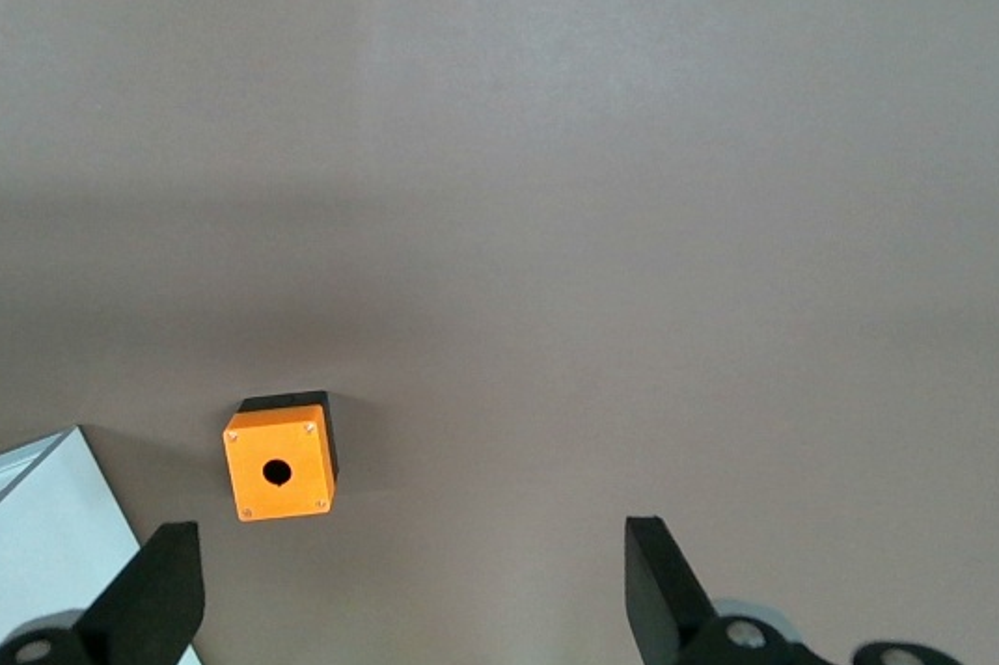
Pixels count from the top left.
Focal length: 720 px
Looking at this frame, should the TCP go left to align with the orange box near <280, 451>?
Yes
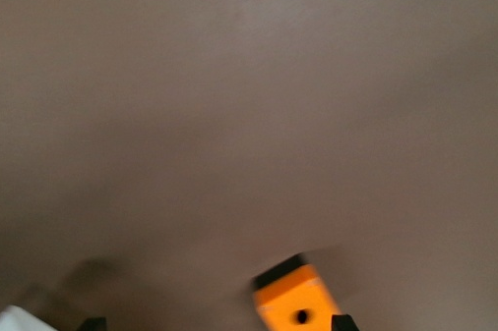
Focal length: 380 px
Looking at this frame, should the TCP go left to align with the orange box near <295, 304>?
No
